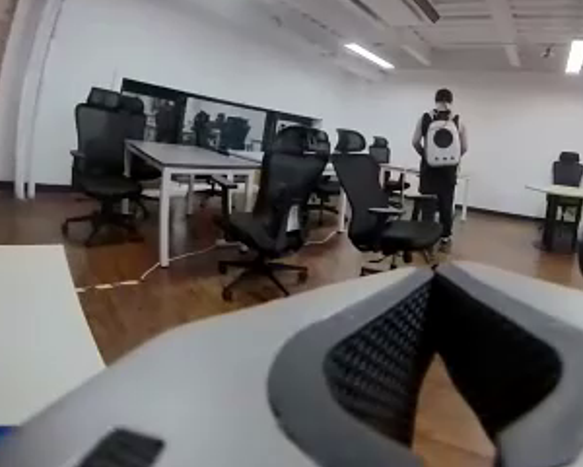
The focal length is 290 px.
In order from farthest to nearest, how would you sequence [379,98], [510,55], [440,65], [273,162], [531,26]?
[379,98] > [440,65] > [510,55] > [531,26] > [273,162]

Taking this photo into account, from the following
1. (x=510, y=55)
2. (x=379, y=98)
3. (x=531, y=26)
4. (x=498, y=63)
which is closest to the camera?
(x=531, y=26)

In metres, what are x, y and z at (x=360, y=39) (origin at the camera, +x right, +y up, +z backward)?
(0.890, 3.040, -3.988)

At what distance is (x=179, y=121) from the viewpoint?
13.130 feet

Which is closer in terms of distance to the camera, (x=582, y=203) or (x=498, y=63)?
(x=582, y=203)

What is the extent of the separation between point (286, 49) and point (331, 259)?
3451 millimetres

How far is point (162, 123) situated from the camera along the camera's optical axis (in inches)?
153.03

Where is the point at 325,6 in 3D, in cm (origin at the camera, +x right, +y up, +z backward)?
(19.2, 283.0, -311.6)

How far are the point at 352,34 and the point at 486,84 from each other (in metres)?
2.39

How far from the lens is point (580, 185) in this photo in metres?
2.78

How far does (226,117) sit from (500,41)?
427.3cm

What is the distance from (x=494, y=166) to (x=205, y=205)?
4.17 meters

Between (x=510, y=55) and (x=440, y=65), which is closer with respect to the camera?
(x=510, y=55)

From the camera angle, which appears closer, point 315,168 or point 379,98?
point 315,168

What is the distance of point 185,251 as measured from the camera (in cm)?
272.3

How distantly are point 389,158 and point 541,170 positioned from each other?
8.329 ft

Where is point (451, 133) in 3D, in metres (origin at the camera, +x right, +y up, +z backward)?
(1.137, 0.690, -1.847)

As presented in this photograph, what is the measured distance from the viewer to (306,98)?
478.9 cm

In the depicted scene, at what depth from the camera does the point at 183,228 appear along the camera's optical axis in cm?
323.8

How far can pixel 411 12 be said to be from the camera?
2.44 metres

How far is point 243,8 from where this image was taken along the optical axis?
3.42m

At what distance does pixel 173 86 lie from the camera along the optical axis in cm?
363.2

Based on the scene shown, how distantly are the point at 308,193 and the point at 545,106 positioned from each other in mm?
3913
